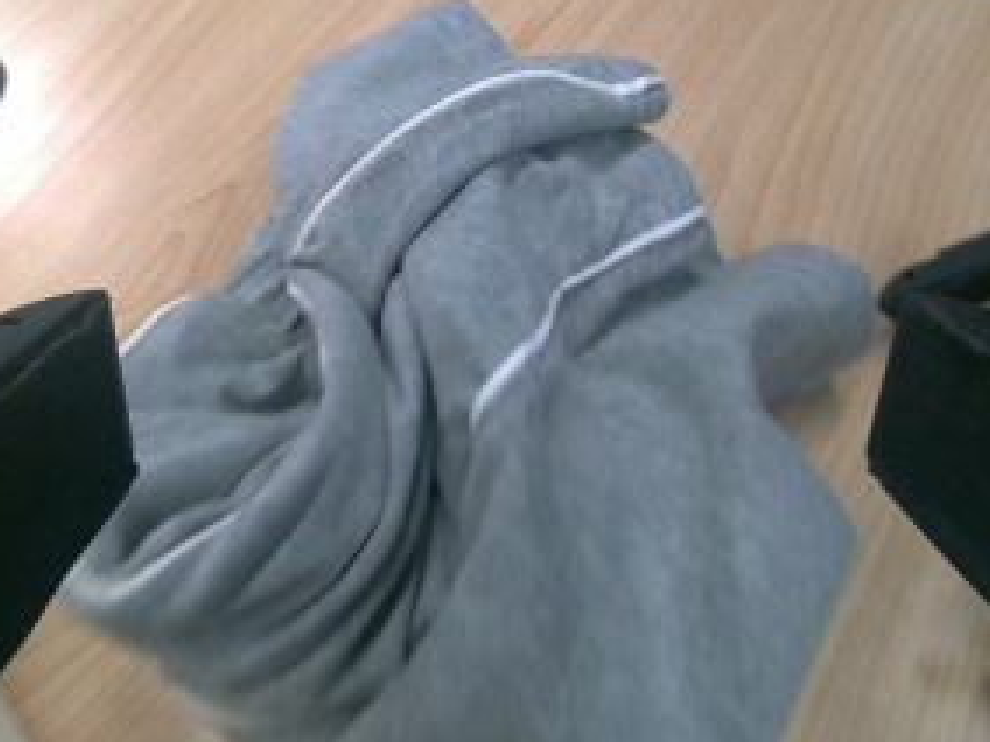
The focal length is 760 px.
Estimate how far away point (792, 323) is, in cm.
17.8
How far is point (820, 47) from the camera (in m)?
0.280
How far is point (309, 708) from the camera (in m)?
0.152
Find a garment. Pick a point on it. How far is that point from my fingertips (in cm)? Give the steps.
Where the fingertips would meet: at (484, 296), depth ~ 10.8 cm
Garment: at (498, 435), depth ~ 14.7 cm
Ahead = object depth - fingertip depth = 14.7 - 10.8 = 3.9 cm
Right of the fingertips ~ 0.4 cm
Down from the fingertips ~ 2.5 cm
Distance = sqrt(ahead**2 + right**2 + down**2) = sqrt(3.9**2 + 0.4**2 + 2.5**2) = 4.6 cm
